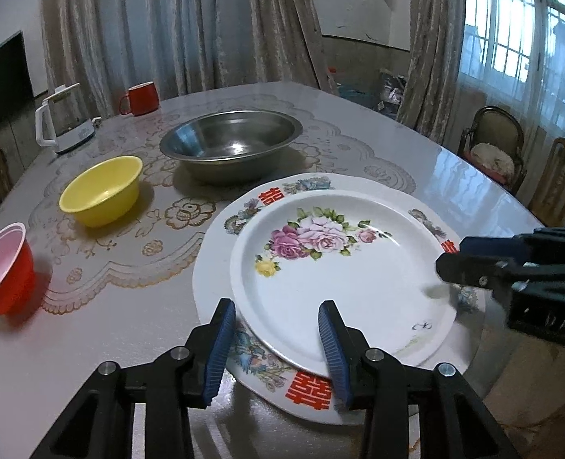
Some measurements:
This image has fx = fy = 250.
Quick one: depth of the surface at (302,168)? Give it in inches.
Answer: 12.4 inches from the camera.
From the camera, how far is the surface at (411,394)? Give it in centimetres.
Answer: I'd say 6.0 centimetres.
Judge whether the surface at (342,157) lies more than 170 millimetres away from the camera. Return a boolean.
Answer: True
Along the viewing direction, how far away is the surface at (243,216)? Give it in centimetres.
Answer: The surface at (243,216) sits about 18.3 centimetres away.
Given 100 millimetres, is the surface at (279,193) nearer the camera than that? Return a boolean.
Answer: False
